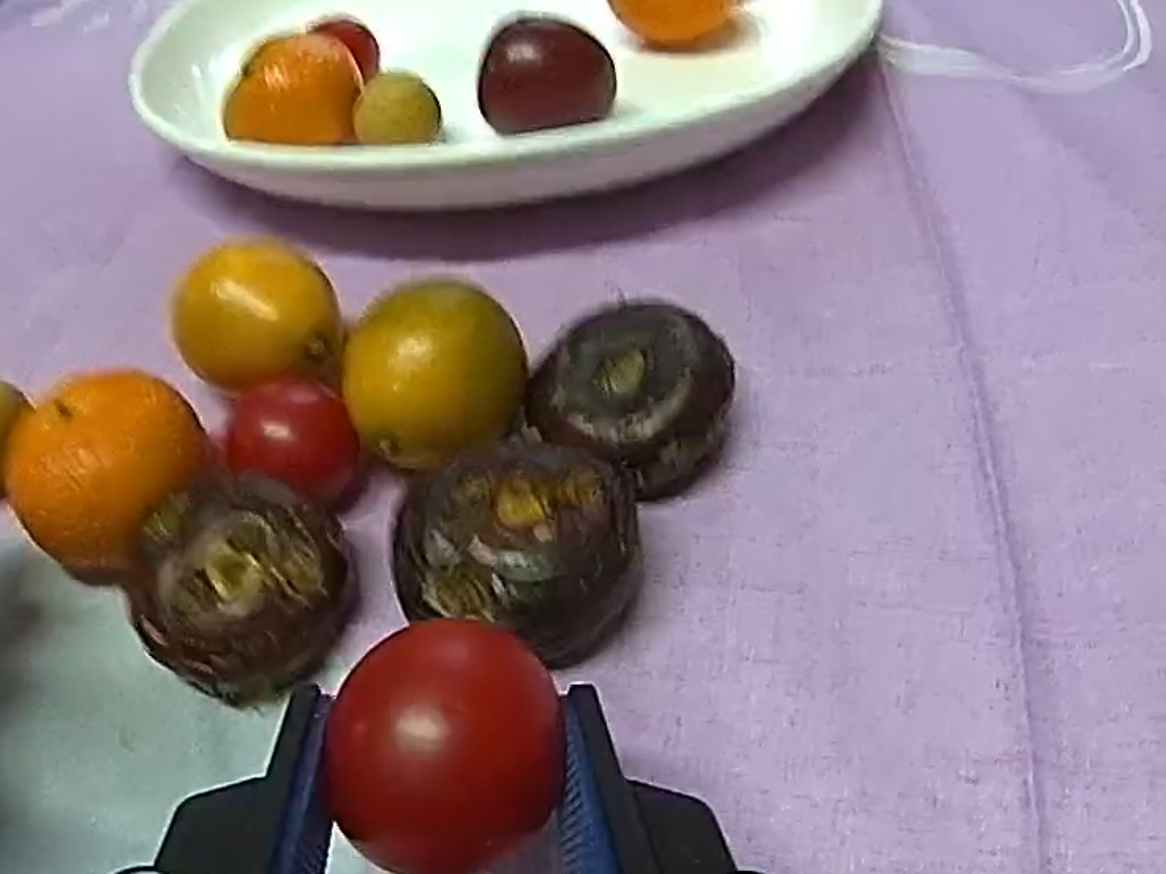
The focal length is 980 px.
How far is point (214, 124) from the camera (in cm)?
30.9
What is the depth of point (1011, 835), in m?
0.129
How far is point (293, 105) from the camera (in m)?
0.264
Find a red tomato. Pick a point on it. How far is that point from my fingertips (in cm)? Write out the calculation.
Where the fingertips would meet: at (455, 736), depth ~ 12.9 cm
Red tomato: at (443, 753), depth ~ 10.3 cm
Ahead = object depth - fingertip depth = 10.3 - 12.9 = -2.6 cm
Right of the fingertips ~ -0.2 cm
Down from the fingertips ~ -0.6 cm
Total distance = sqrt(ahead**2 + right**2 + down**2) = sqrt((-2.6)**2 + (-0.2)**2 + (-0.6)**2) = 2.7 cm
